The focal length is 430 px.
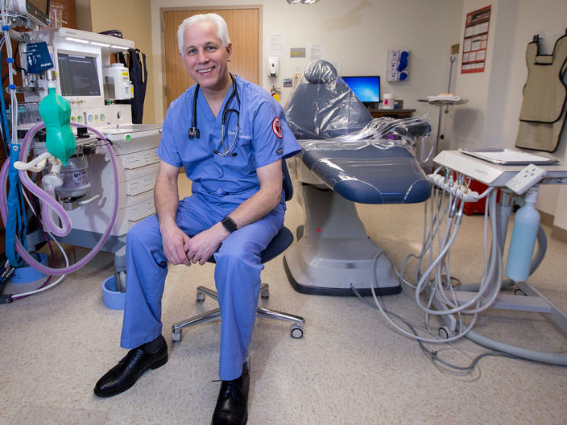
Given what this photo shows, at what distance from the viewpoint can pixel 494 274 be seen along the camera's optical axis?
5.78ft

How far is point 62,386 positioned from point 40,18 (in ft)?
5.47

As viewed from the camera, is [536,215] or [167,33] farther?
[167,33]

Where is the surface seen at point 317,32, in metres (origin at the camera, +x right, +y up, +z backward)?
(0.37, 2.00, -4.79)

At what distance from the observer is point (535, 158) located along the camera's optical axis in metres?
1.56

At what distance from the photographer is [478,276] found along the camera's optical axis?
7.76 feet

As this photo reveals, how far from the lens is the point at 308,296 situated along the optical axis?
2.09 metres

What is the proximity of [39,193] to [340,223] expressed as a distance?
1.44 meters

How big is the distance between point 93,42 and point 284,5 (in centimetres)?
311

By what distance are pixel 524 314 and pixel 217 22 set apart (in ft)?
5.85

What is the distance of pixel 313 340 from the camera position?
67.6 inches

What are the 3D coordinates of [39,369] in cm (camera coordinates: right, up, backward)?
(-87, -56, -146)

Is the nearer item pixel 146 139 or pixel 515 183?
pixel 515 183

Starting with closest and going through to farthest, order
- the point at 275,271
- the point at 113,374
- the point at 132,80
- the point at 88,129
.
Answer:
the point at 113,374, the point at 88,129, the point at 275,271, the point at 132,80

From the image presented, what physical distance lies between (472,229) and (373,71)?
2.44m

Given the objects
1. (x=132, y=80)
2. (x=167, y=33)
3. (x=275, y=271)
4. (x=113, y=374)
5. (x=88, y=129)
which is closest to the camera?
(x=113, y=374)

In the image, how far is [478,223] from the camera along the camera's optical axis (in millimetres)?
3356

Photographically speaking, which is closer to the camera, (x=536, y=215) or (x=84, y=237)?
(x=536, y=215)

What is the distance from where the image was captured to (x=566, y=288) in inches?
89.0

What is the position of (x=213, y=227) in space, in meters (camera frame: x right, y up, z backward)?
(-0.23, -0.05, -1.36)

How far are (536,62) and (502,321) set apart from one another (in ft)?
7.44

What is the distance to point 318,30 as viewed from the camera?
4787 mm

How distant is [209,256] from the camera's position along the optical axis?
135cm
